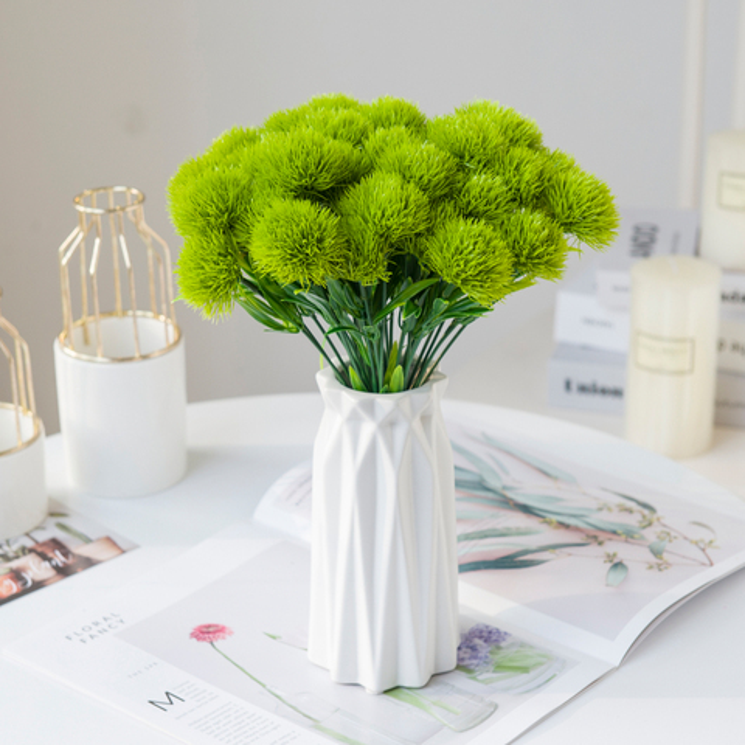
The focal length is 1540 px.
> Ignore everything else; how wide is the white pillar candle @ x=672, y=354? [inches]
To grasp the white pillar candle @ x=672, y=354, the gripper must open about 3.0 inches.
> The white pillar candle @ x=672, y=354 length? [inches]
Taking its longest dimension, the white pillar candle @ x=672, y=354 measures about 6.9 inches.
> From the camera's point of view, is the white ceramic vase @ x=382, y=537 or the white pillar candle @ x=672, y=354 farther away?
In terms of distance to the camera, between the white pillar candle @ x=672, y=354 and the white ceramic vase @ x=382, y=537 the larger belongs to the white pillar candle.
> Judging from the image, how far is the white ceramic vase @ x=382, y=537 from the white pillar candle @ x=672, y=354? [inches]
A straight line from the white ceramic vase @ x=382, y=537 to the white pillar candle @ x=672, y=354 would be 20.8 inches long.
> is the white ceramic vase @ x=382, y=537 thinner than 2 inches across
Reply YES or NO.
NO.
